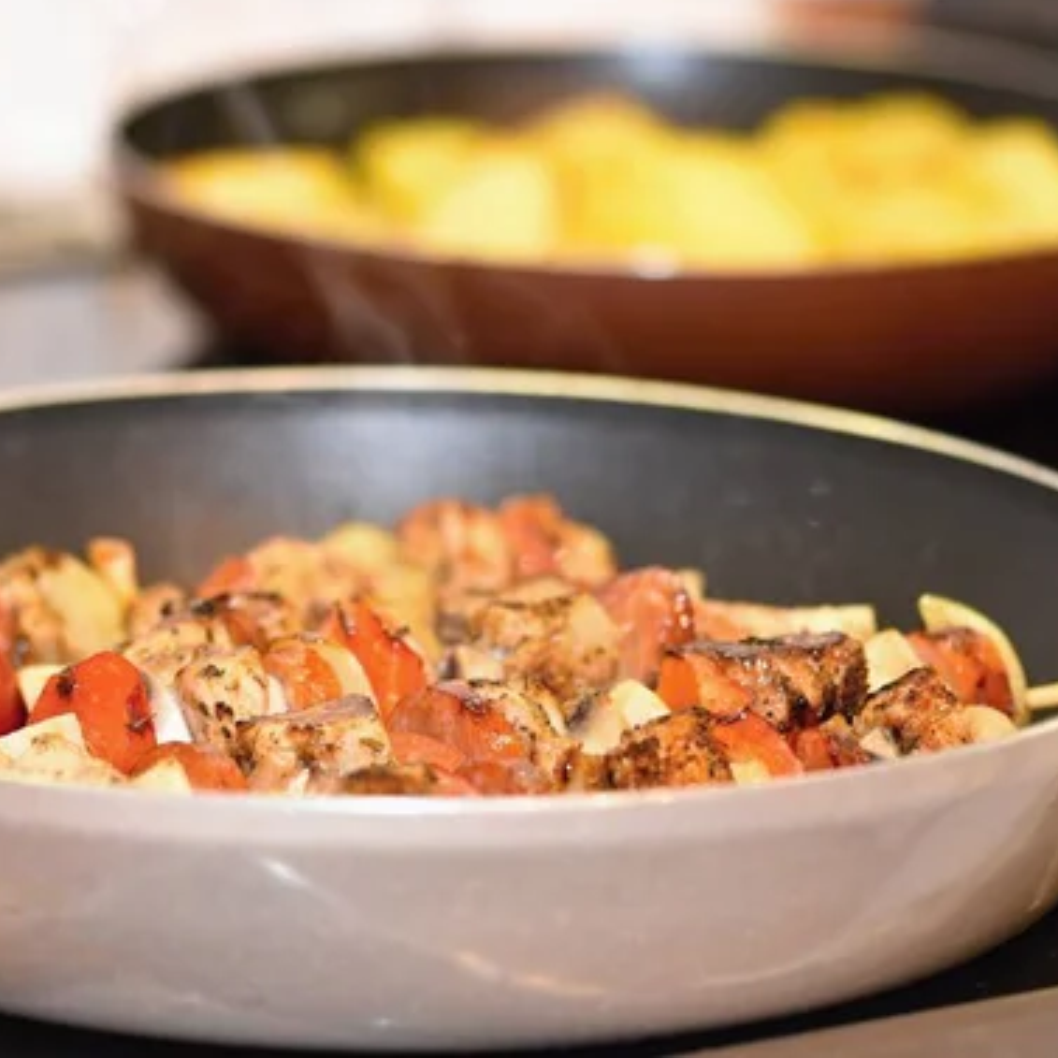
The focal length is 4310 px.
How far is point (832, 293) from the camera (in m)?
1.014
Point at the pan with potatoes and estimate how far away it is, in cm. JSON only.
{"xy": [672, 211], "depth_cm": 109.5}
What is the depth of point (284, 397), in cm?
89.2
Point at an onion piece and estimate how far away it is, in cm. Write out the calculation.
Location: (795, 618)
Endpoints: (700, 607), (876, 624)
Apparent size = sqrt((876 - 700)^2 + (624 - 607)^2) = 177 px
Actual size ≈ 3.4 cm
Depth = focal length * actual size / apparent size = 4310 * 3.4 / 177 = 82.8 cm
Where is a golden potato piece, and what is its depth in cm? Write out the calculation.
Location: (697, 211)
Endpoints: (579, 203), (806, 220)
Apparent size = sqrt((806 - 579)^2 + (220 - 203)^2) = 228 px
Actual size ≈ 5.8 cm
Depth = focal length * actual size / apparent size = 4310 * 5.8 / 228 = 109.6 cm
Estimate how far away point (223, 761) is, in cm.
73.7
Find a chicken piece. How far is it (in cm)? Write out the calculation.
Location: (770, 677)
Endpoints: (660, 677), (865, 677)
Apparent size = 865 - 660 = 205 px
Actual size ≈ 3.7 cm
Depth = focal length * actual size / apparent size = 4310 * 3.7 / 205 = 77.8 cm
